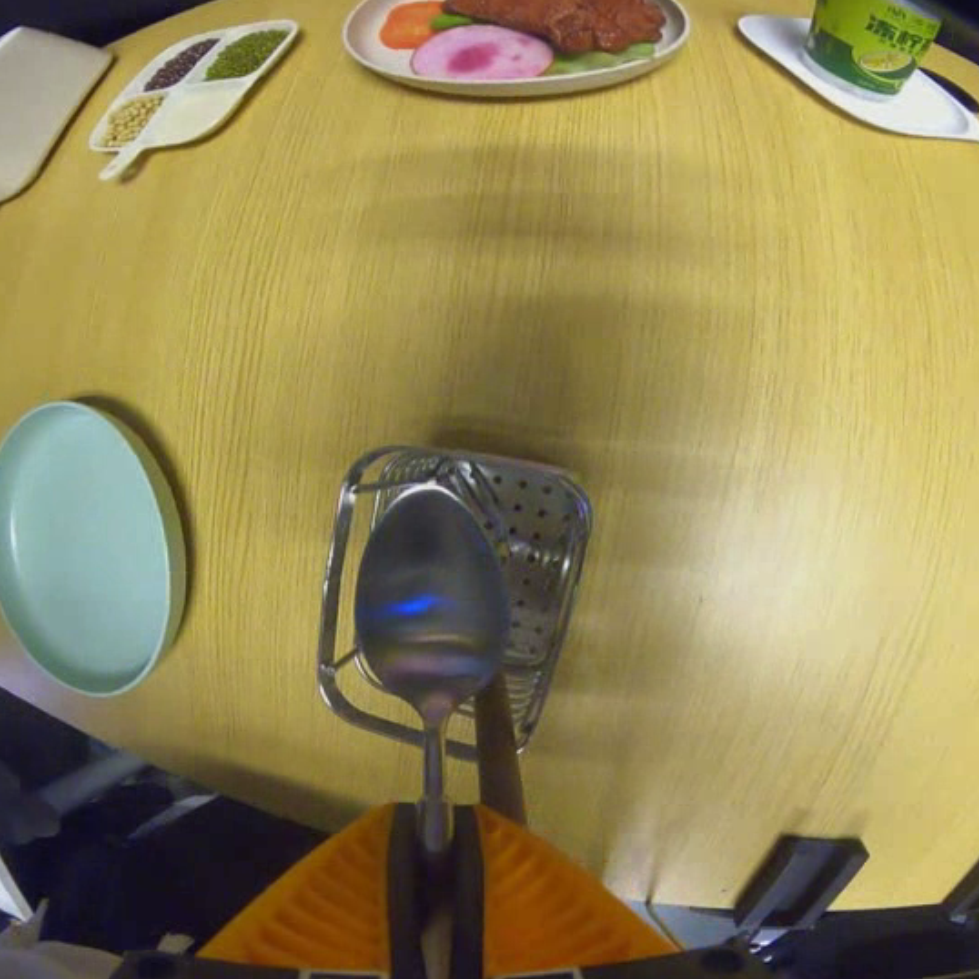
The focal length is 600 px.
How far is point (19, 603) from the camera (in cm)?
36.8
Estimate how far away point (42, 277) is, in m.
0.322
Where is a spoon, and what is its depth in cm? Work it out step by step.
Pixel: (432, 590)
Opposite edges: (381, 685), (502, 646)
Size in pixels = sqrt((502 - 381)^2 + (685 - 646)^2) = 127 px
Physical size ≈ 3.1 cm
Depth = focal length * physical size / size in pixels = 600 * 3.1 / 127 = 14.6 cm
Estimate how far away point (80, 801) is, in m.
1.140
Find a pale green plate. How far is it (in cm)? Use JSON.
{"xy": [84, 532], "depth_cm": 34.1}
